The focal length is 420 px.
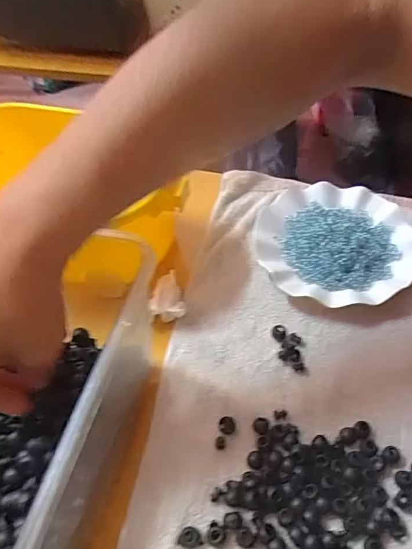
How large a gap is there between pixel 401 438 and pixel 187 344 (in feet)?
0.720

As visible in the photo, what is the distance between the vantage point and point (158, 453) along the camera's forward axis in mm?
339

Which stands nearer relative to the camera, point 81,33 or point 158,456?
point 158,456

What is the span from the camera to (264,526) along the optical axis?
287 millimetres

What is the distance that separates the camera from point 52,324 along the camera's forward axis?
0.273 metres

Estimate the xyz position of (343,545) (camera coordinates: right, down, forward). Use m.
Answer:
(0.104, 0.207, 0.274)

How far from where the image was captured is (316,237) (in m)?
0.461

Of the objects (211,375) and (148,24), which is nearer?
(211,375)

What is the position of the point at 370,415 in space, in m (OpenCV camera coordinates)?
(0.149, 0.129, 0.344)

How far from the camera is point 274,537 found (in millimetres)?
280

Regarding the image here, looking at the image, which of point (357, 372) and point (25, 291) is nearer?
point (25, 291)

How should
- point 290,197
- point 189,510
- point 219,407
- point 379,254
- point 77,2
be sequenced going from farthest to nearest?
point 77,2, point 290,197, point 379,254, point 219,407, point 189,510

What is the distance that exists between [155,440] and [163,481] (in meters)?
0.036

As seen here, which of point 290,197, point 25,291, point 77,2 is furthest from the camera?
point 77,2

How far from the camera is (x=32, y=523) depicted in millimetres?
195

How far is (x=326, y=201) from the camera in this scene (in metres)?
0.521

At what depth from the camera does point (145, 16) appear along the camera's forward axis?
79.2cm

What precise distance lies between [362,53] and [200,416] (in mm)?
285

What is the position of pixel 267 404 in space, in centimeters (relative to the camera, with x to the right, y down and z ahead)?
(5.6, 12.0, 36.1)

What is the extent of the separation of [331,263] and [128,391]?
0.244 metres

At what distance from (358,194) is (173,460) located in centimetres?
37.7

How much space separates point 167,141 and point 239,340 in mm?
199

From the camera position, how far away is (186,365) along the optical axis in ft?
1.303
